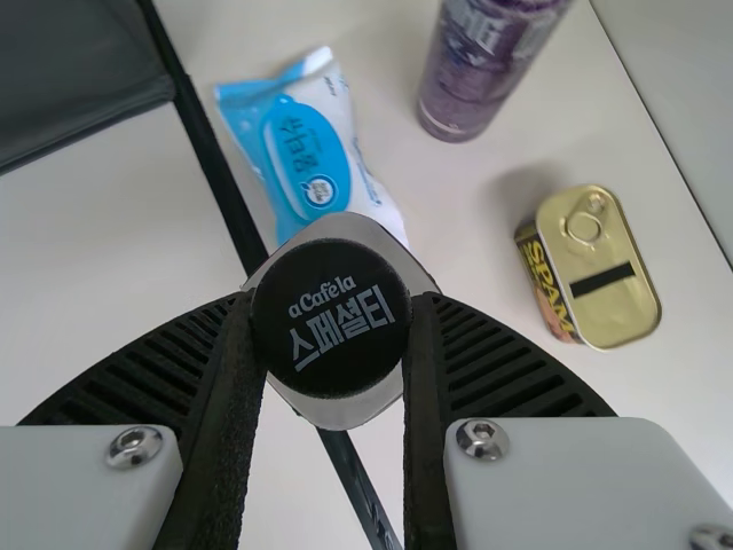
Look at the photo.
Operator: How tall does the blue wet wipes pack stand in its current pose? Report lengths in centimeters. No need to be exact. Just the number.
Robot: 6
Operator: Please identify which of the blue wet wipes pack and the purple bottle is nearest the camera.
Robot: purple bottle
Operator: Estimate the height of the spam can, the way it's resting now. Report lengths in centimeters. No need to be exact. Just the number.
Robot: 5
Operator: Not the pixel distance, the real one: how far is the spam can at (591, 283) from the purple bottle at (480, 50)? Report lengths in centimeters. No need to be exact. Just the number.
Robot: 16
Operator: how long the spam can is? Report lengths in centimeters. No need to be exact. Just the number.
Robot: 10
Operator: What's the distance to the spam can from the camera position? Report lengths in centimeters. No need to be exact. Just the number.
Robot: 28
